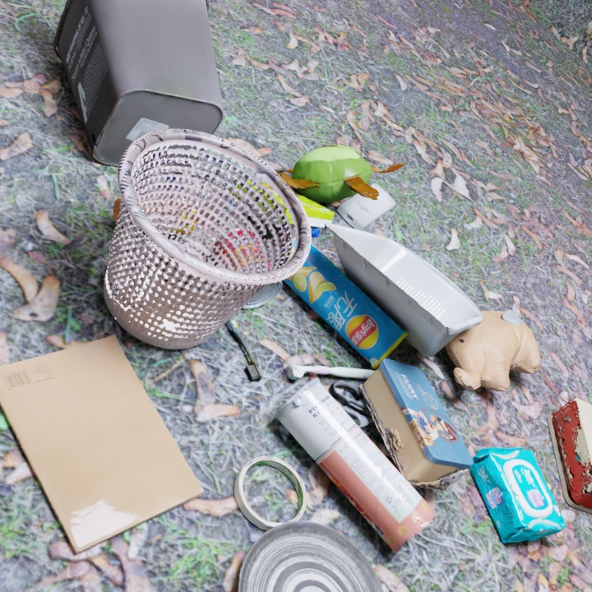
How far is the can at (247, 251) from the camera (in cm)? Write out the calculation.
Opposite edges: (231, 231), (267, 304)
Physical size parallel to the image plane ≈ 10.9 cm
Size in the image = √((267 − 231)² + (304 − 231)²) = 81 px
Focal length ≈ 750 px
Distance = focal length × physical size / size in the image = 750 × 10.9 / 81 = 100.9 cm
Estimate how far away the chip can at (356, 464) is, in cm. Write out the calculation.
Opposite edges: (293, 393), (416, 534)
Physical size parallel to the image plane ≈ 22.3 cm
Size in the image = √((416 − 293)² + (534 − 393)²) = 187 px
Distance = focal length × physical size / size in the image = 750 × 22.3 / 187 = 89.4 cm
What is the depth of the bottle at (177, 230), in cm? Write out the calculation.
Opposite edges: (113, 210), (197, 223)
Physical size parallel to the image plane ≈ 11.2 cm
Size in the image = √((197 − 113)² + (223 − 210)²) = 85 px
Distance = focal length × physical size / size in the image = 750 × 11.2 / 85 = 98.8 cm
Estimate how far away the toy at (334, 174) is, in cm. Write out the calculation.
Opposite edges: (280, 176), (403, 164)
Physical size parallel to the image plane ≈ 19.8 cm
Size in the image = √((403 − 280)² + (176 − 164)²) = 124 px
Distance = focal length × physical size / size in the image = 750 × 19.8 / 124 = 119.8 cm
